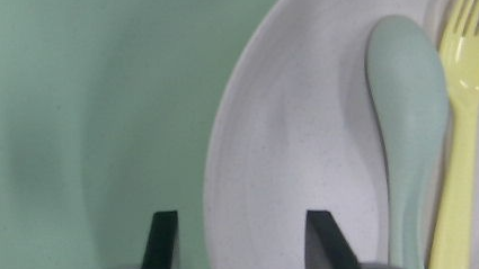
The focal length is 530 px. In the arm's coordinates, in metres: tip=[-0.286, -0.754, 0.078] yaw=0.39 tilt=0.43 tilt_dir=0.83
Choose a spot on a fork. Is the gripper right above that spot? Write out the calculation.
Fork: pixel (466, 32)
Where the gripper would land: (188, 214)
Gap right in the image ≈ 0.129 m
Gap up in the image ≈ 0.075 m
Image right, in the arm's axes = (cos(yaw), sin(yaw)) = (cos(0.39), sin(0.39)) = (0.925, 0.380)
Image up, in the arm's axes = (-sin(yaw), cos(yaw)) = (-0.380, 0.925)
Move = gap right * image right + gap up * image up = 0.129 * (0.925, 0.380) + 0.075 * (-0.380, 0.925) = (0.091, 0.118) m
Goal = tip + move = (-0.286, -0.754) + (0.091, 0.118) = (-0.195, -0.636) m
Length of the move = sqrt(0.091^2 + 0.118^2) = 0.149 m
Lined up (within 0.02 m)? 0.149 >= 0.02, so no
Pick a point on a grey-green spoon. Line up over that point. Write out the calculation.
Grey-green spoon: pixel (406, 79)
Where the gripper would land: (188, 214)
Gap right in the image ≈ 0.089 m
Gap up in the image ≈ 0.052 m
Image right, in the arm's axes = (cos(yaw), sin(yaw)) = (cos(0.39), sin(0.39)) = (0.925, 0.380)
Image up, in the arm's axes = (-sin(yaw), cos(yaw)) = (-0.380, 0.925)
Move = gap right * image right + gap up * image up = 0.089 * (0.925, 0.380) + 0.052 * (-0.380, 0.925) = (0.063, 0.082) m
Goal = tip + move = (-0.286, -0.754) + (0.063, 0.082) = (-0.223, -0.672) m
Length of the move = sqrt(0.063^2 + 0.082^2) = 0.103 m
Lined up before moving (within 0.02 m)? 0.103 >= 0.02, so no
